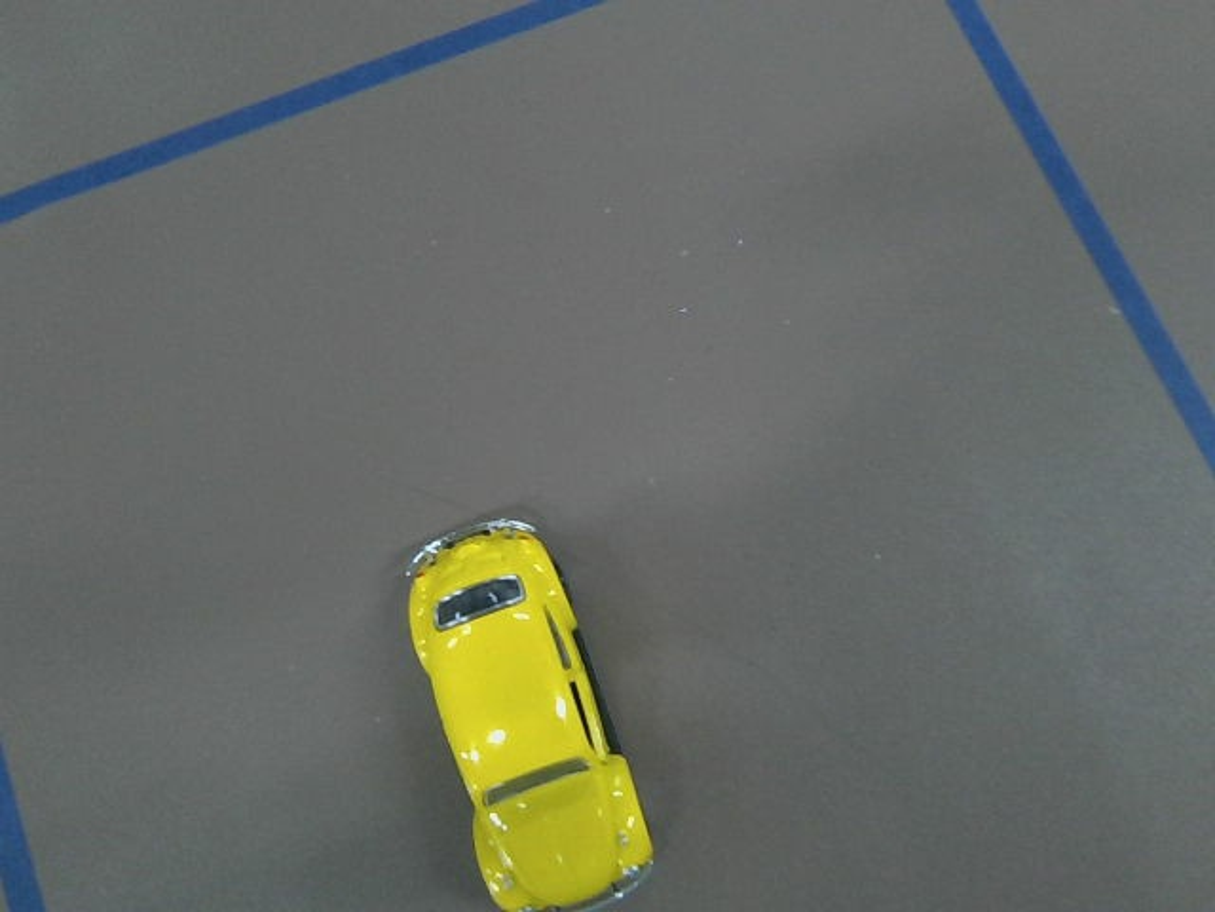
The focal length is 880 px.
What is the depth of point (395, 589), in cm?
27.9
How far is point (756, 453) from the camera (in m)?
0.286
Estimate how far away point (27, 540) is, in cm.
28.4
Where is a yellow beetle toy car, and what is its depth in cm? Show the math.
Pixel: (559, 825)
Endpoints: (450, 741), (599, 697)
Size in pixels = √((599 - 450)² + (741 - 697)²) = 155 px
True size ≈ 4.3 cm
Distance = focal length × true size / size in pixels = 880 × 4.3 / 155 = 24.4 cm
